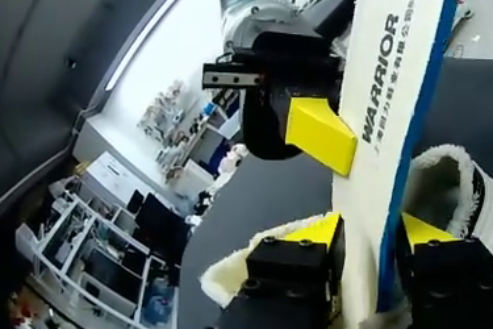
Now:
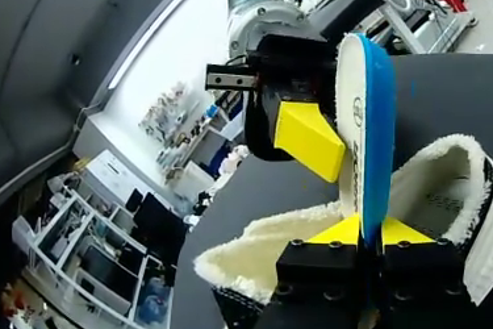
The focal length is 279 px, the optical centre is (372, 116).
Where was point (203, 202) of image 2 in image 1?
[203, 201]
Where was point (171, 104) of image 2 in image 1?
[169, 103]
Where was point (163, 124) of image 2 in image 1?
[161, 123]
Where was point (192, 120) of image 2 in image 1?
[190, 118]
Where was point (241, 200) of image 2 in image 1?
[242, 202]
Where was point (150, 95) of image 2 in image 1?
[147, 95]
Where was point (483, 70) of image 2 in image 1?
[474, 76]
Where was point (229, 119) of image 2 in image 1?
[227, 116]
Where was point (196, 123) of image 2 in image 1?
[194, 121]
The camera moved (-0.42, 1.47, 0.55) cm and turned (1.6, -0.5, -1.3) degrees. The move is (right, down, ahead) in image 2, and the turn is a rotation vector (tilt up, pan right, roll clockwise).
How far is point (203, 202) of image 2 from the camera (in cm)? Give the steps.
In image 1: (203, 201)
Lens distortion: too large to triangulate
Depth by eye ≈ 136.9 cm
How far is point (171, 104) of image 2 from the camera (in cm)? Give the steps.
In image 1: (169, 103)
Lens distortion: too large to triangulate
Depth by eye ≈ 364.4 cm
